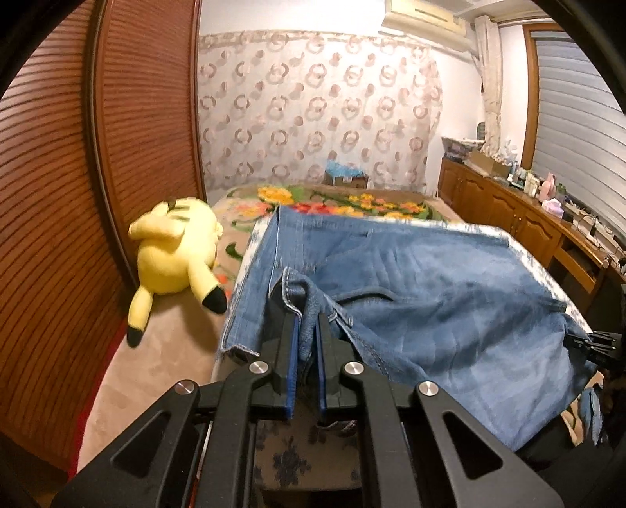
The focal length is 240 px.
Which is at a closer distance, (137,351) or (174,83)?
(137,351)

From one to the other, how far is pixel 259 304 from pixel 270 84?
2020 mm

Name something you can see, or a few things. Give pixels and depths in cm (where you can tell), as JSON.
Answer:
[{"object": "yellow plush toy", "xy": [176, 254], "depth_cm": 50.6}, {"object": "wooden louvred door", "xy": [98, 176]}, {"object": "wooden cabinet", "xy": [520, 219]}]

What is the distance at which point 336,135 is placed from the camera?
1864 millimetres

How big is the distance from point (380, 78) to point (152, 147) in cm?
188.1

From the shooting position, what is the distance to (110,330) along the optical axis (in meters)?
0.52

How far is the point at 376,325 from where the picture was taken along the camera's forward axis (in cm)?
22.6

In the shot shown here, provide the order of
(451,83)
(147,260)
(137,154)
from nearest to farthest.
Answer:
(147,260) → (137,154) → (451,83)

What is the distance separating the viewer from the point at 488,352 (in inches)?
8.09

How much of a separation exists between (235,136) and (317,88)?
0.81 metres

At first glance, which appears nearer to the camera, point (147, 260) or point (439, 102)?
point (147, 260)

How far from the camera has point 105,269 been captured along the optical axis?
0.52m

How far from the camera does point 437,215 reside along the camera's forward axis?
1.27 m

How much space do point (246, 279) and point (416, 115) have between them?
2.22m

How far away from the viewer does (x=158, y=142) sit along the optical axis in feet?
2.29

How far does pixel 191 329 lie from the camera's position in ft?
1.66

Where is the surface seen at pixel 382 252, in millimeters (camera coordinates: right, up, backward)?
(119, 16, -371)

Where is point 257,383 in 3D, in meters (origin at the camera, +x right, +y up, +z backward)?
(-0.017, -0.040, -0.072)
